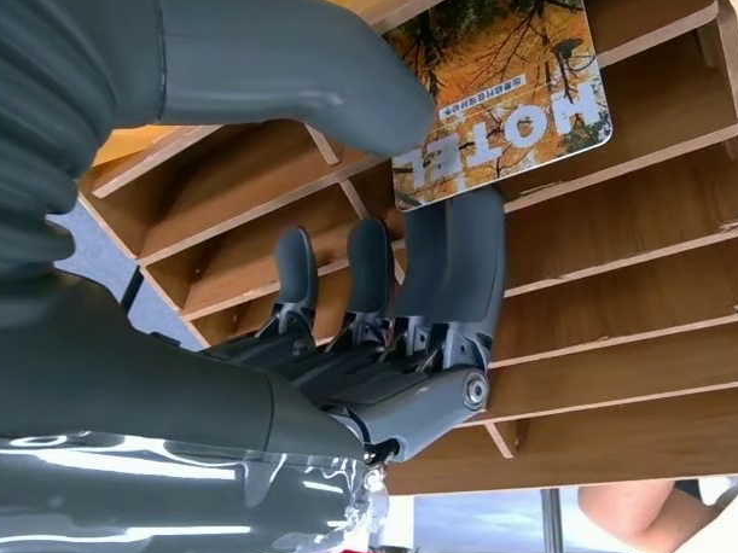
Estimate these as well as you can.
- Tell me how far into the scene the point at column 140, row 153 sits, measured from the camera.
[A] 99 millimeters [B] 277 millimeters [C] 166 millimeters
- C
- Depth reading at the hotel card seen at column 500, row 87?
[A] 113 millimeters [B] 161 millimeters
- A
- Please tell me whether the point at column 506, row 402 or the point at column 193, row 158 is farther from the camera.
[A] the point at column 506, row 402 [B] the point at column 193, row 158
- B
- Estimate the true distance between the point at column 140, row 153 and the hotel card seen at column 500, row 87.
[A] 55 millimeters [B] 429 millimeters [C] 216 millimeters [D] 108 millimeters
- D
- How far does the camera sit from the point at column 627, row 466?
[A] 160 millimeters [B] 333 millimeters
- A
- i need the depth for the point at column 516, row 77
[A] 238 millimeters [B] 110 millimeters [C] 51 millimeters [D] 24 millimeters
- B
- Check whether the point at column 204, row 169 lies at a greater depth than the point at column 702, row 213.
[A] No [B] Yes
- B
